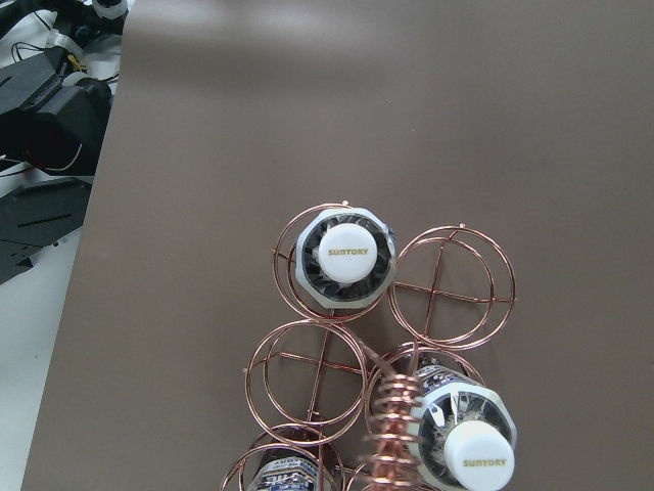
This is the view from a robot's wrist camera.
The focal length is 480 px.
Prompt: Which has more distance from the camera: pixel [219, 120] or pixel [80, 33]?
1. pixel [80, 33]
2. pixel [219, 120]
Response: 1

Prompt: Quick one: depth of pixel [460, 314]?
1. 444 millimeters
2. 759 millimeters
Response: 1

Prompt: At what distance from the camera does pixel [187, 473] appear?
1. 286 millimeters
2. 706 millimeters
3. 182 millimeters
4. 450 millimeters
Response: 4

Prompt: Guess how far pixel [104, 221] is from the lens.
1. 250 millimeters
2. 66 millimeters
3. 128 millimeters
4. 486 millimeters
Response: 4

